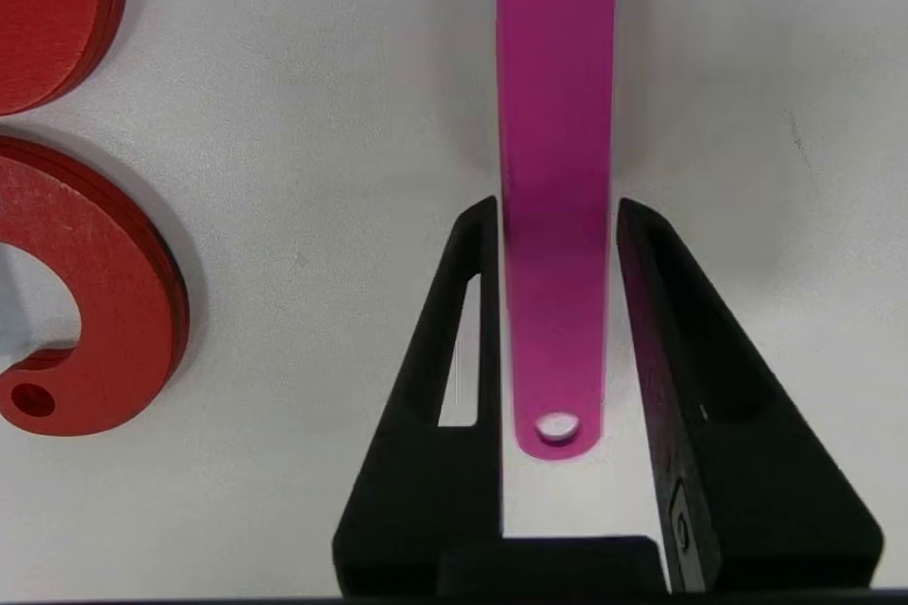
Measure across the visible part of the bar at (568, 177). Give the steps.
True span ≈ 1.9 cm
Endpoints: (501, 177), (610, 177)
Span in pixels = 610 − 501 = 109 px
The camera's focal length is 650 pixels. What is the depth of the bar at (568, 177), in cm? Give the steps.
Distance from the camera = focal length × true span / span in pixels = 650 × 1.9 / 109 = 11.3 cm
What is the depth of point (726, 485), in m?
0.071
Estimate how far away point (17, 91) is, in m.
0.119
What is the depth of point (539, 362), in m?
0.126
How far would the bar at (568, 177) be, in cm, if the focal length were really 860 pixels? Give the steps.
Distance from the camera = focal length × true span / span in pixels = 860 × 1.9 / 109 = 15.0 cm
